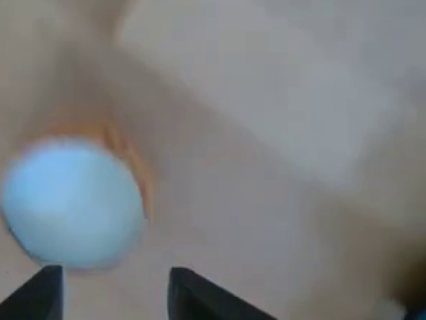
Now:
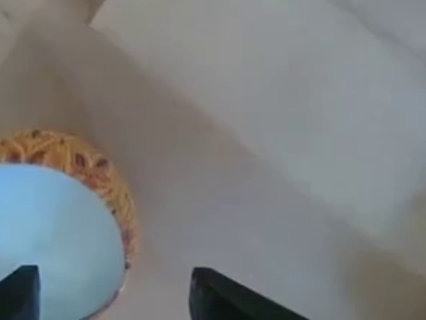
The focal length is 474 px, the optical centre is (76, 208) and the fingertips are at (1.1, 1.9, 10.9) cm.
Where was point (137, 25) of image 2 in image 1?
[149, 37]
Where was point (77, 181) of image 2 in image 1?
[108, 157]
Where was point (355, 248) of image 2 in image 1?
[322, 198]
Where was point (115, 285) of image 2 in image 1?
[138, 233]
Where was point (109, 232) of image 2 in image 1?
[131, 192]
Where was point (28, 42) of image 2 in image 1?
[64, 56]
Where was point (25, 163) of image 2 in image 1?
[70, 149]
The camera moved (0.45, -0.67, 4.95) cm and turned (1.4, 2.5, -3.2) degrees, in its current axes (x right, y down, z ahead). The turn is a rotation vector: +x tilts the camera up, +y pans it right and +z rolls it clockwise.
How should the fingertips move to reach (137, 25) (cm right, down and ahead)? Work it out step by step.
In image 1: (149, 37)
Lens distortion: small
With the camera's turn undone = (149, 37) rotated by (-1.4, -2.5, 3.2) degrees = (136, 55)
Disparity in y = 55 - 25 = 30 px
Pixels from centre = 55 - 208 = -153 px
Depth = (focal length * move down - pixels from centre * move ahead) / disparity = (474 * (-0.67) - (-153) * 4.95) / 30 = (-317.58 - (-757.35)) / 30 = 439.77 / 30 = 14.7 cm
Right of the camera = (x - centre x) * depth / focal length = (137 - 76) * 14.7 / 474 = 1.9 cm
Down from the camera = (y - centre y) * depth / focal length = (25 - 208) * 14.7 / 474 = -5.7 cm
From the fingertips = (right, down, depth) - fingertips = (1.9, -5.7, 14.7) - (1.1, 1.9, 10.9) = (0.8, -7.6, 3.8) cm
Between the fingers? no
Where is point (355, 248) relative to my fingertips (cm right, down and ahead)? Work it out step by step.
In image 1: (322, 198)
Lens distortion: small
With the camera's turn undone = (322, 198) rotated by (-1.4, -2.5, 3.2) degrees = (296, 223)
Disparity in x = 296 - 355 = -59 px
Pixels from centre = 296 - 76 = 220 px
Depth = (focal length * move right - pixels from centre * move ahead) / disparity = (474 * 0.45 - 220 * 4.95) / (-59) = (213.3 - 1089) / (-59) = -875.7 / (-59) = 14.8 cm
Right of the camera = (x - centre x) * depth / focal length = (355 - 76) * 14.8 / 474 = 8.7 cm
Down from the camera = (y - centre y) * depth / focal length = (248 - 208) * 14.8 / 474 = 1.2 cm
From the fingertips = (right, down, depth) - fingertips = (8.7, 1.2, 14.8) - (1.1, 1.9, 10.9) = (7.6, -0.7, 3.9) cm
Between the fingers? no
